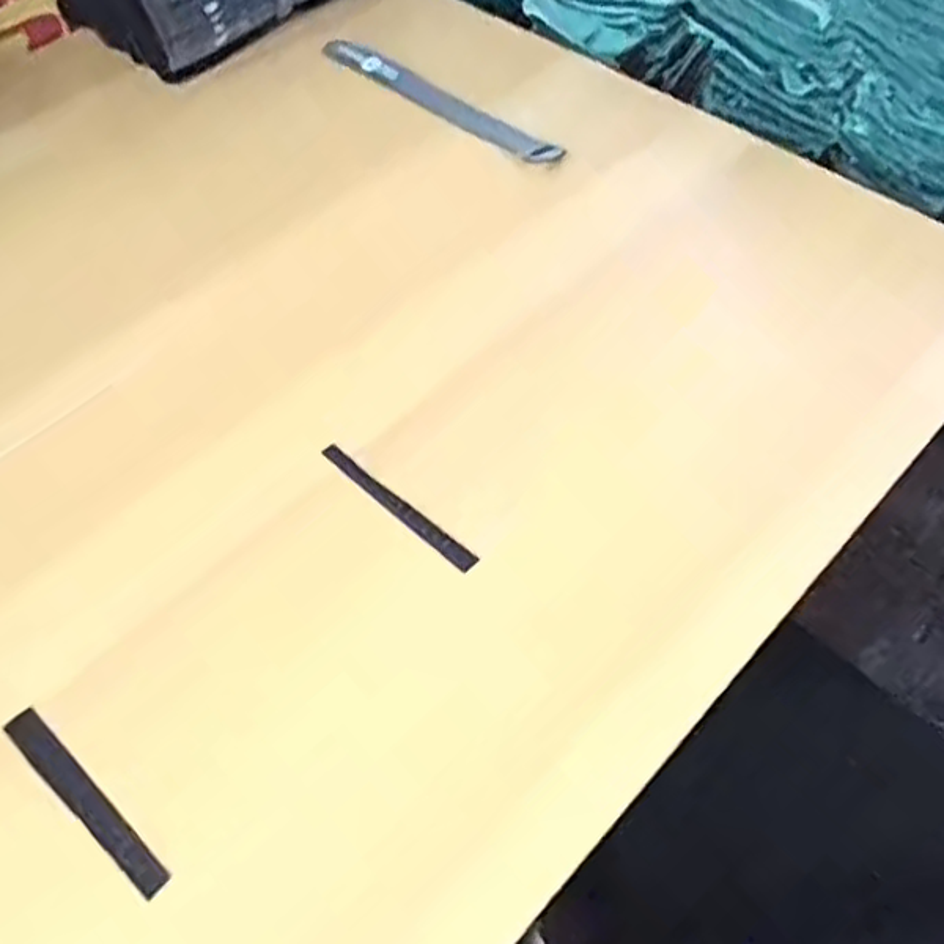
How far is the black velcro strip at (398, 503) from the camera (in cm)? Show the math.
Endpoints: (324, 448), (472, 567)
True span ≈ 8.1 cm
Apparent span = √((472 - 324)² + (567 - 448)²) = 190 px
Focal length ≈ 910 px
Depth = focal length · true span / apparent span = 910 · 8.1 / 190 = 38.8 cm
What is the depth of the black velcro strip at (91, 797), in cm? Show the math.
Endpoints: (15, 717), (160, 891)
True span ≈ 8.0 cm
Apparent span = √((160 - 15)² + (891 - 717)²) = 226 px
Depth = focal length · true span / apparent span = 910 · 8.0 / 226 = 32.2 cm
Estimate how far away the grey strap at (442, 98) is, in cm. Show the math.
Endpoints: (327, 43), (558, 162)
True span ≈ 16.0 cm
Apparent span = √((558 - 327)² + (162 - 43)²) = 260 px
Depth = focal length · true span / apparent span = 910 · 16.0 / 260 = 56.0 cm
